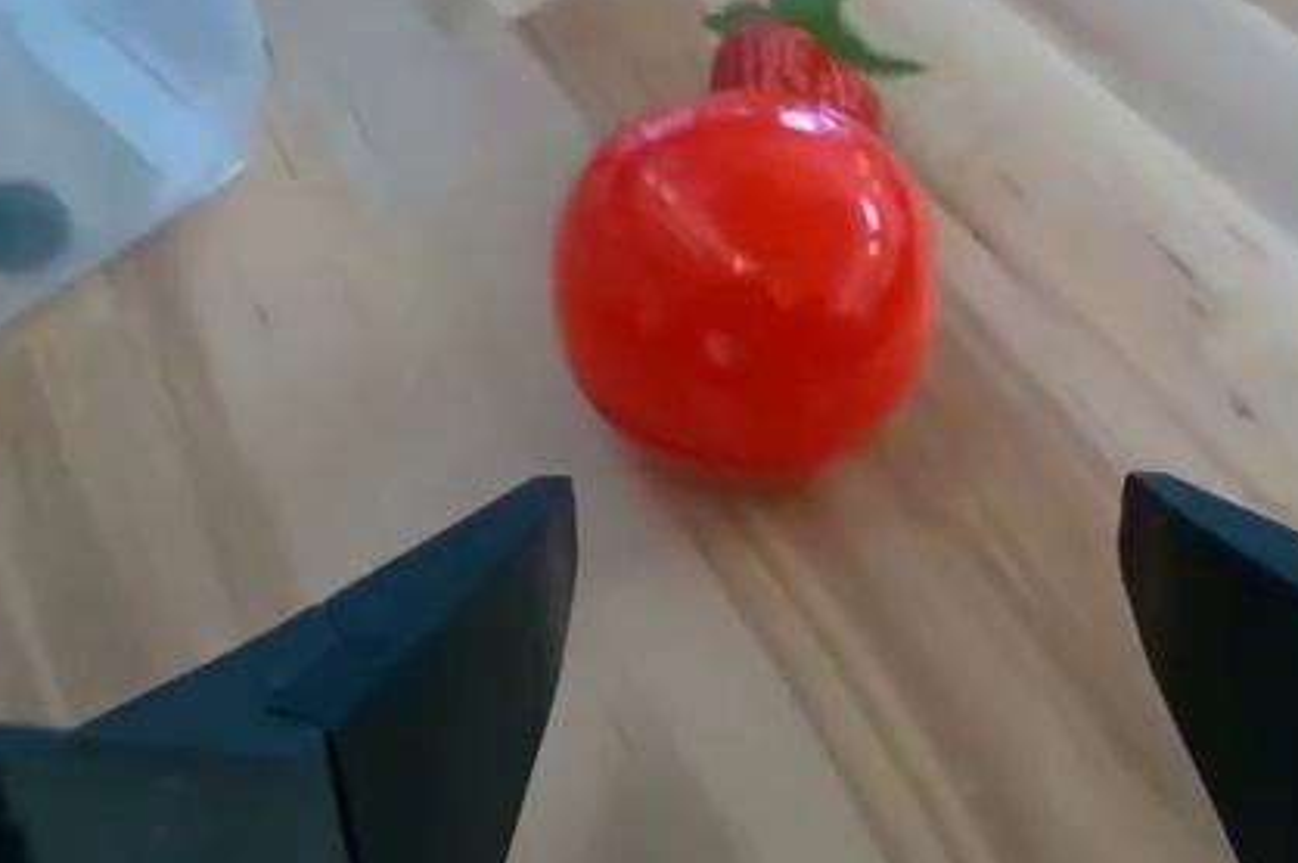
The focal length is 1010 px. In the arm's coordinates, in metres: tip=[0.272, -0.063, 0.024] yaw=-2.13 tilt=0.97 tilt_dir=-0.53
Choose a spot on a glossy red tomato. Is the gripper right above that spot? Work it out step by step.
Glossy red tomato: at (740, 268)
Where the gripper would land: (851, 632)
Offset right in the picture: about -0.014 m
Offset up in the picture: about 0.031 m
Picture right, in the arm's axes = (cos(yaw), sin(yaw)) = (cos(-2.13), sin(-2.13)) = (-0.531, -0.848)
Picture up, in the arm's axes = (-sin(yaw), cos(yaw)) = (0.848, -0.531)
Move = offset right * picture right + offset up * picture up = -0.014 * (-0.531, -0.848) + 0.031 * (0.848, -0.531) = (0.034, -0.005) m
Target = tip + move = (0.272, -0.063) + (0.034, -0.005) = (0.306, -0.068) m
Length of the move = sqrt(0.034^2 + (-0.005)^2) = 0.034 m
Lined up (within 0.02 m)? 0.034 >= 0.02, so no
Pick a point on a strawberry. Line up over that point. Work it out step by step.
Strawberry: at (796, 57)
Where the gripper would land: (851, 632)
Offset right in the picture: about -0.007 m
Offset up in the picture: about 0.083 m
Picture right, in the arm's axes = (cos(yaw), sin(yaw)) = (cos(-2.13), sin(-2.13)) = (-0.531, -0.848)
Picture up, in the arm's axes = (-sin(yaw), cos(yaw)) = (0.848, -0.531)
Move = offset right * picture right + offset up * picture up = -0.007 * (-0.531, -0.848) + 0.083 * (0.848, -0.531) = (0.074, -0.038) m
Target = tip + move = (0.272, -0.063) + (0.074, -0.038) = (0.346, -0.101) m
Length of the move = sqrt(0.074^2 + (-0.038)^2) = 0.083 m
Lined up already (within 0.02 m)? 0.083 >= 0.02, so no
